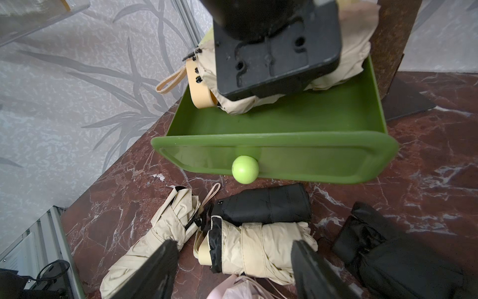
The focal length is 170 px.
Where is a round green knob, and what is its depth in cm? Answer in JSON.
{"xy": [244, 164], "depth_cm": 14.1}
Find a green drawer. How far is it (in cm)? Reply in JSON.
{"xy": [317, 136], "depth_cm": 10.3}
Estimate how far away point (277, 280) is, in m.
0.210
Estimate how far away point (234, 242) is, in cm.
22.7
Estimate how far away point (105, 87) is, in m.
0.533
